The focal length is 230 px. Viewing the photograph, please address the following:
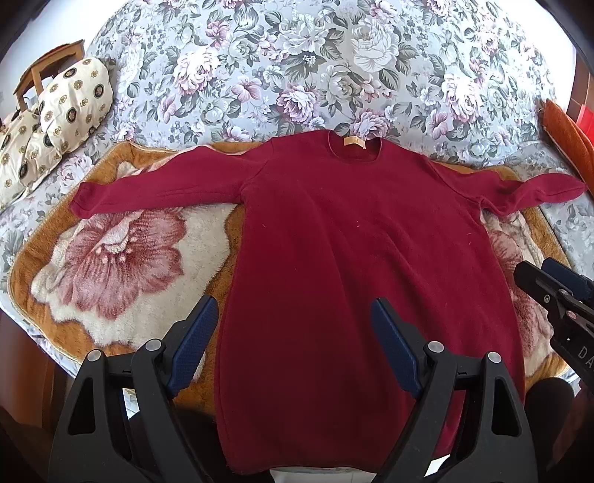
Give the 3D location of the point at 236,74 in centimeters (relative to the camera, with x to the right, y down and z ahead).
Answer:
(-12.1, -35.1, 37.1)

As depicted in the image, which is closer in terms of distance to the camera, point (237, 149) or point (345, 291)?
point (345, 291)

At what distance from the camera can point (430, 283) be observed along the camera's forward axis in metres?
0.206

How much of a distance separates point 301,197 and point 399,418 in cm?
26.5

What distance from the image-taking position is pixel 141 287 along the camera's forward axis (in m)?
0.220

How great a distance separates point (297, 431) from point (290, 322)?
98mm

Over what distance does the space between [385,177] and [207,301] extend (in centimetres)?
33.4

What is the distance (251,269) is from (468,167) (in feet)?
1.745

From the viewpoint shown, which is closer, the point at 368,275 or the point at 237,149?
the point at 368,275

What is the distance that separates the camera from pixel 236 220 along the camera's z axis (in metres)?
0.290

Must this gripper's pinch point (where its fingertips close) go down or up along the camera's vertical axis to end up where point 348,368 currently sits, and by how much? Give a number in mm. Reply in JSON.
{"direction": "down", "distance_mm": 66}

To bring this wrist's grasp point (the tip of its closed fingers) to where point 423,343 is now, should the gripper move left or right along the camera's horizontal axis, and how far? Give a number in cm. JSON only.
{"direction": "right", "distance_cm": 5.1}

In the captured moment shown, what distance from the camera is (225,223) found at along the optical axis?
0.945 feet

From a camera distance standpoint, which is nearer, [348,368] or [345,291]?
[348,368]

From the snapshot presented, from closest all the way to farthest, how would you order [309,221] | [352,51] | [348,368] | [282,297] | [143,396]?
[143,396] < [348,368] < [282,297] < [309,221] < [352,51]

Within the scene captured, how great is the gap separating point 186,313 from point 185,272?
0.163ft

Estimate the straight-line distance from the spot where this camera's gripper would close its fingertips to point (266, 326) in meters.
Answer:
0.074

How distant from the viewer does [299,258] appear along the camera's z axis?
230mm

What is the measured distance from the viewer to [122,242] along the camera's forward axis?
0.255 m

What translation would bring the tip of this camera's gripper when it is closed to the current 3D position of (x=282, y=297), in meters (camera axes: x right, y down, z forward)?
(-0.011, 0.015, 0.075)

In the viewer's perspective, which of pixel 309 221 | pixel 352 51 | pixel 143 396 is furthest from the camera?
pixel 352 51

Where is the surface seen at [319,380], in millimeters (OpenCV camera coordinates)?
(20, 110, 160)

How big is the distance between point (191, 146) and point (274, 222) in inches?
14.27

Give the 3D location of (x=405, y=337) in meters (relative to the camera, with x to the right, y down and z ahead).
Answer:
(0.044, 0.037, 0.077)

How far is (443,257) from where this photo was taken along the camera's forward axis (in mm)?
230

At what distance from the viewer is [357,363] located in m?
0.164

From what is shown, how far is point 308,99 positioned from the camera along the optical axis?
38.3 cm
